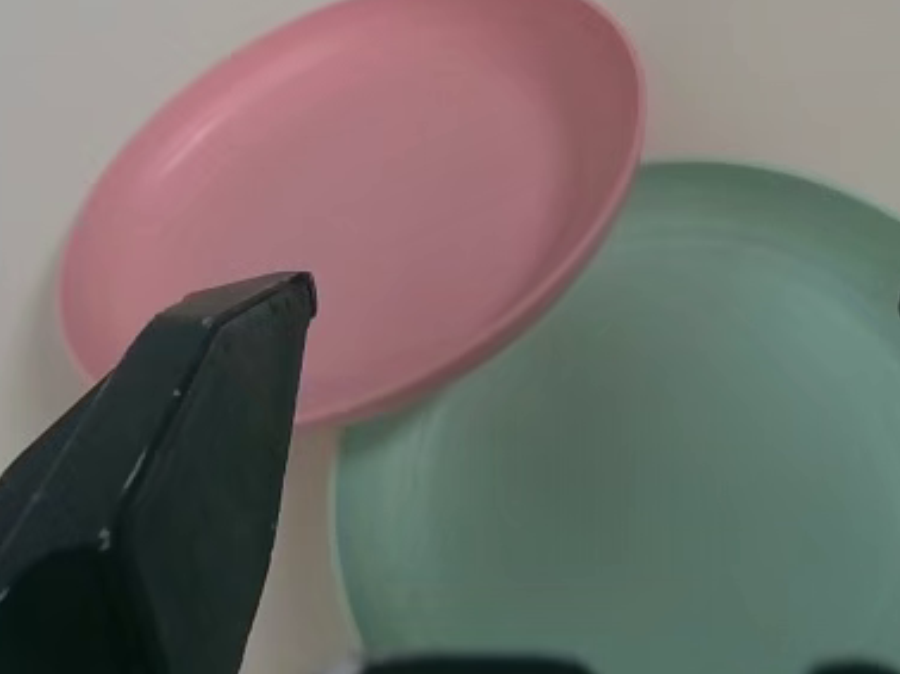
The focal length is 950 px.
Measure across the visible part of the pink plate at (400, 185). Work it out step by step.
True size ≈ 18.4 cm
Edges: (73, 349), (637, 67)
Size in the image = √((637 − 73)² + (349 − 67)²) = 631 px
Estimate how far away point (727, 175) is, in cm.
28.3
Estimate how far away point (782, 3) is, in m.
0.34
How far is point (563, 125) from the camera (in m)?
0.30
